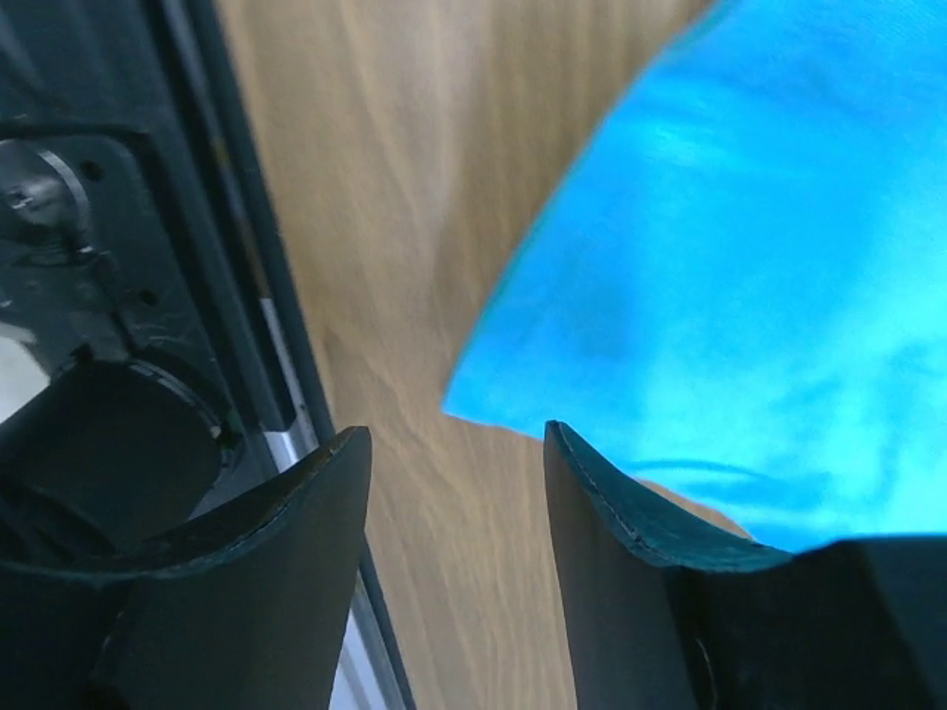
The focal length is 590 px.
- Which way should the end effector shift to line up with the cloth near (721,299), left or right?
- Right.
- How far ahead, along the approach direction, is the cloth near (721,299) from the gripper fingers?
- Approximately 30 mm.
